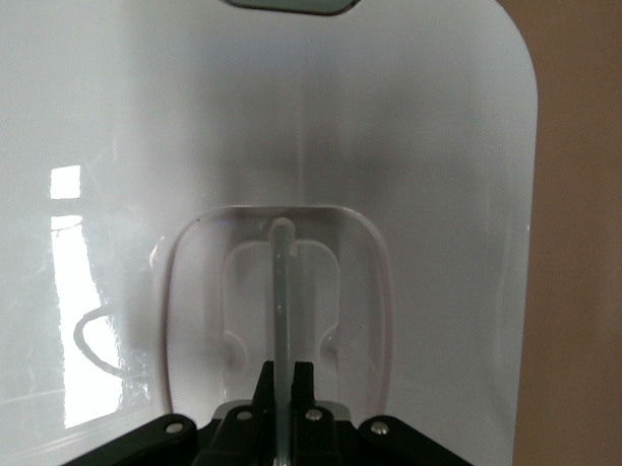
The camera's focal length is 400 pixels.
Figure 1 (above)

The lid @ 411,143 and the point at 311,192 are 6 cm apart.
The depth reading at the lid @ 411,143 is 20 cm.
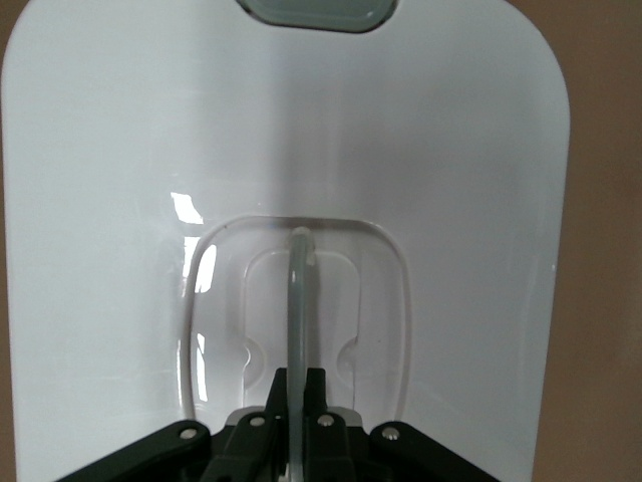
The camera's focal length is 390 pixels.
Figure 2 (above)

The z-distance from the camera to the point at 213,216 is 18 cm.
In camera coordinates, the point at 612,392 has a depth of 37 cm.
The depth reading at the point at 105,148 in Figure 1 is 17 cm.
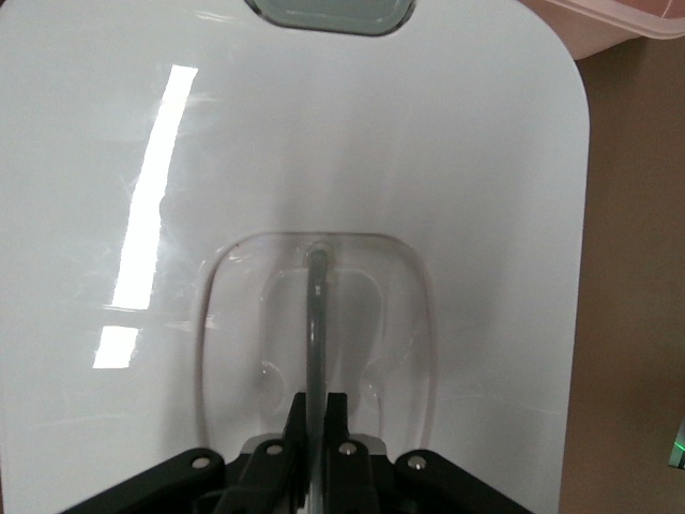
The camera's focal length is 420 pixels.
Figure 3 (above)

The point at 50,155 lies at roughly 15 cm from the camera.
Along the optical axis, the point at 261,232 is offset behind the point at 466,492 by 8 cm.
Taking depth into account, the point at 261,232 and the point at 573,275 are 15 cm apart.
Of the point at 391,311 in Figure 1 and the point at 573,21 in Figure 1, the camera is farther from the point at 573,21 in Figure 1.
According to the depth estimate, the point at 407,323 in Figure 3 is 19 cm from the camera.
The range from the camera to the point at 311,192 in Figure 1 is 19 cm.
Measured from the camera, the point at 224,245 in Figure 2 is 18 cm away.
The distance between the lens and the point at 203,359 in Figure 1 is 19 cm.
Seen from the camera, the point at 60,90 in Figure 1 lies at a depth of 16 cm.
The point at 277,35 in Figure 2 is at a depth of 17 cm.
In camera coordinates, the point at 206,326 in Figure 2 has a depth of 18 cm.
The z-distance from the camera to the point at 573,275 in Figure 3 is 20 cm.
